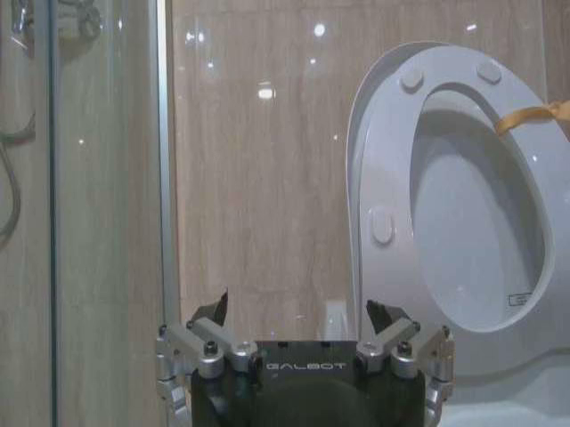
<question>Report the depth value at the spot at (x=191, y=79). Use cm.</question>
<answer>74.7 centimetres or so.</answer>
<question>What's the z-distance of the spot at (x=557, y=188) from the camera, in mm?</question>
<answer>The depth is 428 millimetres.</answer>
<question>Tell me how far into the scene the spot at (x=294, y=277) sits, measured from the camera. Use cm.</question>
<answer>I'd estimate 68.8 centimetres.</answer>
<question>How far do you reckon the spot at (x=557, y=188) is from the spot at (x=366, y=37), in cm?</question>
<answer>Just about 49.0 centimetres.</answer>
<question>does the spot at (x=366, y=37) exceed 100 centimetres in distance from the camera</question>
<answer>no</answer>
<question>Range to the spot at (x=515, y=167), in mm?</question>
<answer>Around 487 millimetres.</answer>
